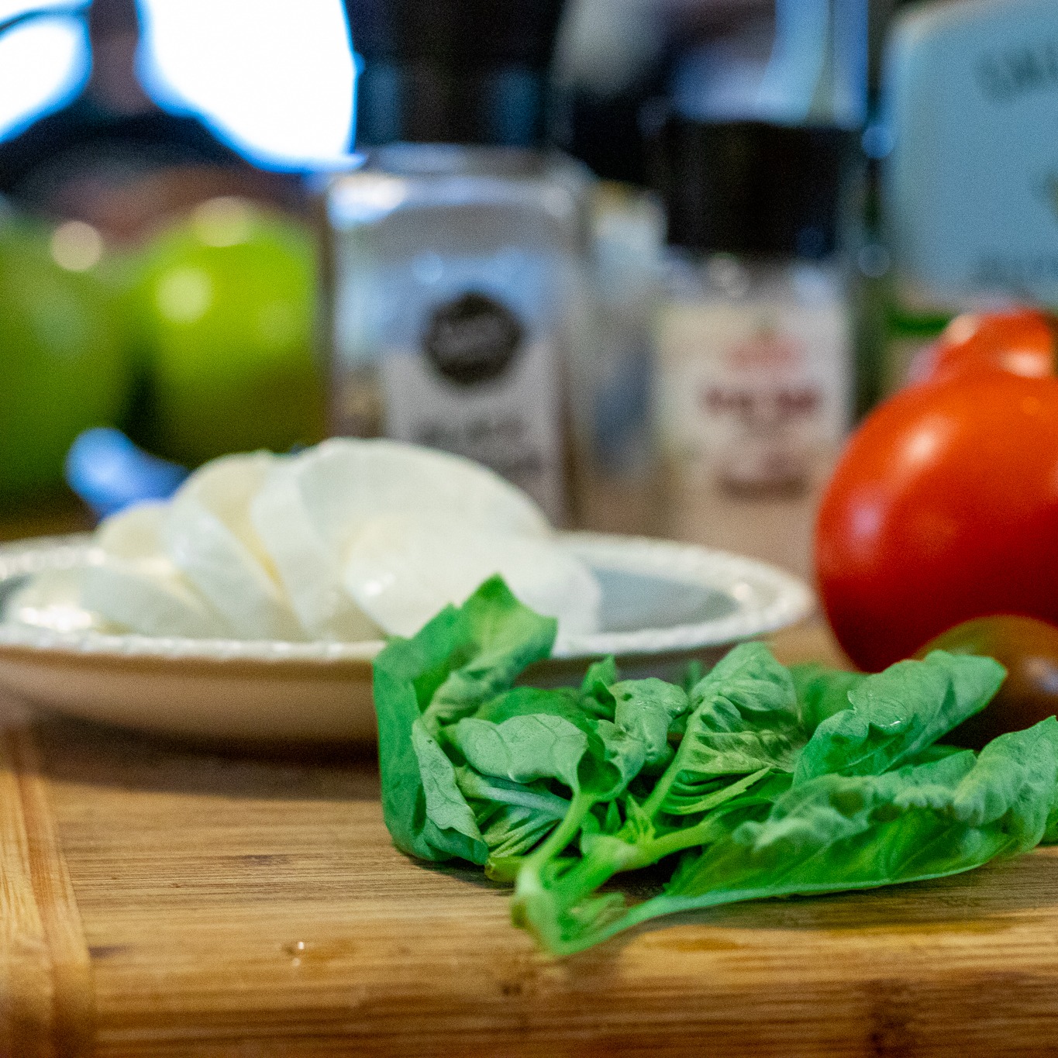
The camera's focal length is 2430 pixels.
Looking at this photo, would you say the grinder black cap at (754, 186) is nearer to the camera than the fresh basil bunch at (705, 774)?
No.
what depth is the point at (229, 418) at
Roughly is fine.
0.87 m.
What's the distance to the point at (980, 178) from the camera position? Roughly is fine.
0.68 m.
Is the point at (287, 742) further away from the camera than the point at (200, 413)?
No.
